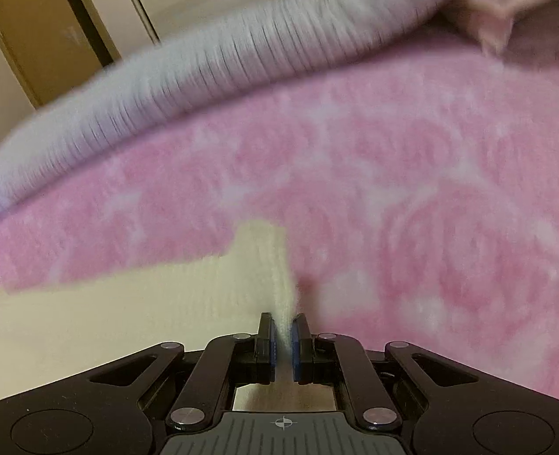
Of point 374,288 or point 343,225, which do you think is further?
point 343,225

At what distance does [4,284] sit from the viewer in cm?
37.8

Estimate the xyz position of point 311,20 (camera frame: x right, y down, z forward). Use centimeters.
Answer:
(4.7, -31.4, 42.5)

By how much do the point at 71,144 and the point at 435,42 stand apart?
689mm

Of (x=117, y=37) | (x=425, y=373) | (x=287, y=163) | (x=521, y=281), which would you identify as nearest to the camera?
(x=425, y=373)

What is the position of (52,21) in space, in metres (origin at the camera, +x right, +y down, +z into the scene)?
(-1.439, -1.332, 1.401)

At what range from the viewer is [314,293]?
0.18m

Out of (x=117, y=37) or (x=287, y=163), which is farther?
(x=117, y=37)

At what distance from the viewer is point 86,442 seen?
42 mm

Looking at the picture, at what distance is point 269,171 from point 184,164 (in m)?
0.14

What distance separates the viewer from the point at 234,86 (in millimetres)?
490

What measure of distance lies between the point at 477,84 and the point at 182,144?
0.38m

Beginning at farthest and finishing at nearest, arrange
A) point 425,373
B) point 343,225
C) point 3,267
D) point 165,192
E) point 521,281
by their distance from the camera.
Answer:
1. point 3,267
2. point 165,192
3. point 343,225
4. point 521,281
5. point 425,373

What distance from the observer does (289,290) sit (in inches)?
6.39

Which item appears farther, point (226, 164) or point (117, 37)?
point (117, 37)

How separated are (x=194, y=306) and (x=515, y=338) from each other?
0.17m

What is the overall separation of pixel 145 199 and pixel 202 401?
33.4 centimetres

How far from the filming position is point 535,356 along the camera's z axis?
10.4cm

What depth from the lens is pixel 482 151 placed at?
0.698 feet

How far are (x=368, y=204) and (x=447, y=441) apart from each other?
184 millimetres

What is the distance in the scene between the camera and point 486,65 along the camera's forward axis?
31.5 cm

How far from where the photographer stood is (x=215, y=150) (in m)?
0.37

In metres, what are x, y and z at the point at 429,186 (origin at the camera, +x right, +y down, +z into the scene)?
(0.102, -0.029, 0.208)
